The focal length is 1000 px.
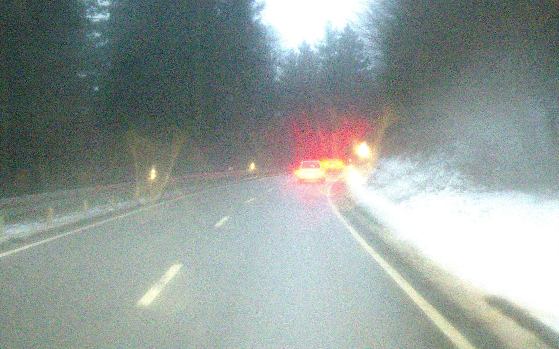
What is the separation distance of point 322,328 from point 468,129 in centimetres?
3031

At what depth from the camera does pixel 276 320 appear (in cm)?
929

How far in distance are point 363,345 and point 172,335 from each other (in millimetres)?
1668

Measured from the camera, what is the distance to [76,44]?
39616 millimetres

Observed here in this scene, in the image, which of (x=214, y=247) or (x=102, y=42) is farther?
(x=102, y=42)

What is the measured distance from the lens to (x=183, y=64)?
66.7 meters

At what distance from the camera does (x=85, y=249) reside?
16637mm

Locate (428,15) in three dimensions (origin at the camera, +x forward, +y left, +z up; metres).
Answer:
(37.54, -5.67, 5.80)

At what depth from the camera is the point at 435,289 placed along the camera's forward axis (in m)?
12.1

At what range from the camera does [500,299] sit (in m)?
10.6

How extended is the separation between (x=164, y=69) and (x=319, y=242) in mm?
44375

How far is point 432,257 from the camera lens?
15.3 m

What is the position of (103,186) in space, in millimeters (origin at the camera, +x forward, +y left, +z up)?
(43654, 7607, -664)

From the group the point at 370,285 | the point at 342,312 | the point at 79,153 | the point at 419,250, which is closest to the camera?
the point at 342,312

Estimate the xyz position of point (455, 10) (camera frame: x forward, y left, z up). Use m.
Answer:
(34.55, -6.17, 5.51)

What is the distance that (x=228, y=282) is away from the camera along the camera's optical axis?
12.3 m

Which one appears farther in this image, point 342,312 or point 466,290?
point 466,290

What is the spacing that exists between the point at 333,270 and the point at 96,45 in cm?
2776

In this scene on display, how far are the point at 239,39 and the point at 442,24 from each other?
25983 mm

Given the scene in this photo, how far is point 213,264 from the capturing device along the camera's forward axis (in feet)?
47.6

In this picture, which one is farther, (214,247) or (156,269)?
(214,247)

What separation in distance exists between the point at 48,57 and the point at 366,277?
88.3ft

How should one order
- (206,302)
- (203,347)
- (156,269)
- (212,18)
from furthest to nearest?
(212,18), (156,269), (206,302), (203,347)
